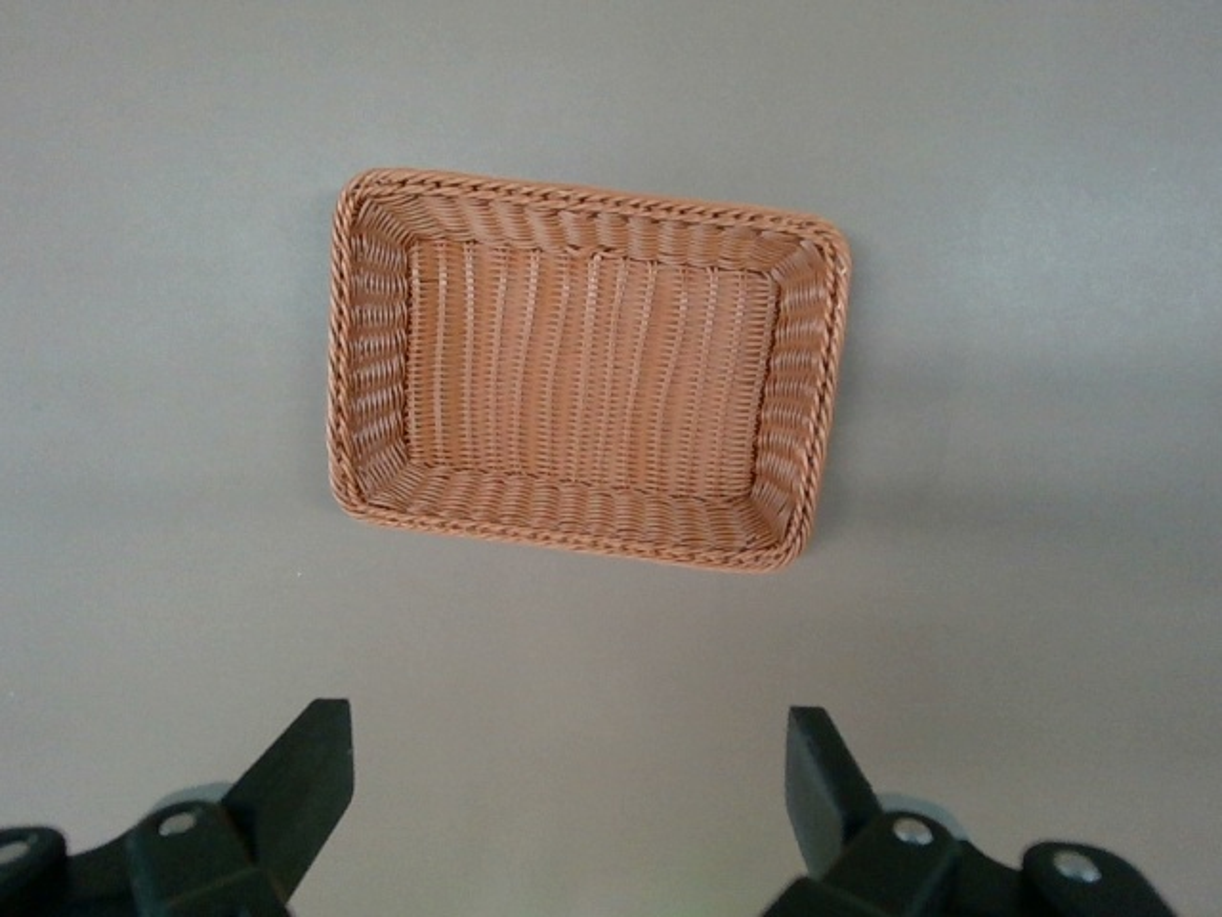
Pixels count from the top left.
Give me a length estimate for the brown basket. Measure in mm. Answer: About 343 millimetres
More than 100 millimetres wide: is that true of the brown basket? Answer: Yes
